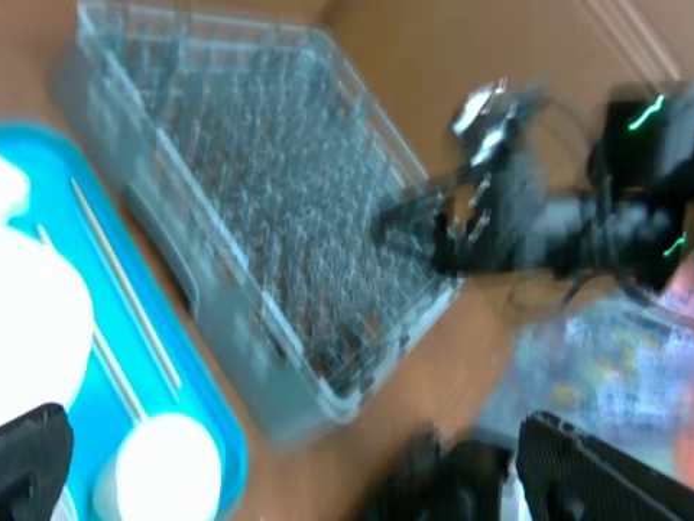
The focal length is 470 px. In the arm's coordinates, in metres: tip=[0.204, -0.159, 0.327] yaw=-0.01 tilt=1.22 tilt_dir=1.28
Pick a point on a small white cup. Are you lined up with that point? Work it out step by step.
Small white cup: pixel (158, 484)
Going straight down, the gripper lands: below the picture
Error right in the picture ≈ 0.078 m
Error up in the picture ≈ 0.047 m
Picture right, in the arm's axes = (cos(yaw), sin(yaw)) = (cos(-0.01), sin(-0.01)) = (1.000, -0.010)
Picture up, in the arm's axes = (-sin(yaw), cos(yaw)) = (0.010, 1.000)
Move = error right · picture right + error up · picture up = 0.078 · (1.000, -0.010) + 0.047 · (0.010, 1.000) = (0.078, 0.046) m
Target = tip + move = (0.204, -0.159) + (0.078, 0.046) = (0.282, -0.113) m
Distance to move = √(0.078² + 0.046²) = 0.091 m
Lined up (within 0.02 m)? 0.091 ≥ 0.02, so no
